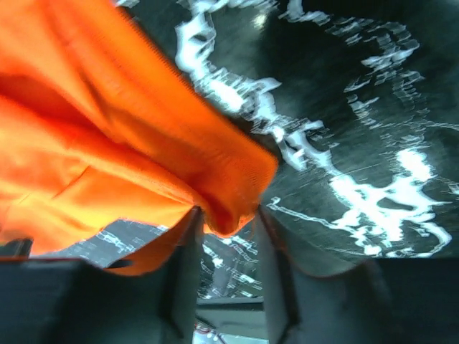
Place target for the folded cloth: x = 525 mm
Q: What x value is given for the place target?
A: 525 mm
Q: Which side of the fingers is the orange cloth at (86, 129) on, and how far over, in cm?
A: 7.8 left
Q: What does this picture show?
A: A gripper's two dark fingers are at the corner of an orange cloth lying on a black surface with white marbling.
Q: Estimate the distance from the camera to the orange cloth at (86, 129). Use cm.
A: 15.2
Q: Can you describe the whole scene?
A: A bright orange cloth with soft folds lies across the left side of a dark, shiny surface with white veins. Two dark, blurry gripper fingers reach in from the bottom edge and meet near a corner of the cloth.
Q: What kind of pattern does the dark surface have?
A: It has irregular white veins, like marble.
